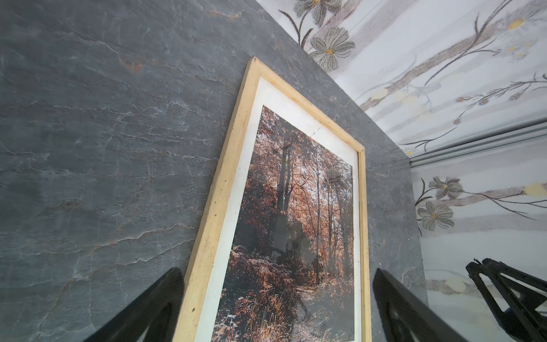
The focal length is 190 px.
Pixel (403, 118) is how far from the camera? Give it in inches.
Approximately 25.0 inches
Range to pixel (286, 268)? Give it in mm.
Approximately 266 millimetres
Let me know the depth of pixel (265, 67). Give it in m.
Approximately 0.320 metres
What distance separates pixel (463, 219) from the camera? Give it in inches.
Approximately 24.9 inches
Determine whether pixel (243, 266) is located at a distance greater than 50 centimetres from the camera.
No
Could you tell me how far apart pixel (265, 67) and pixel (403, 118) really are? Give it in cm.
Approximately 53.6 centimetres
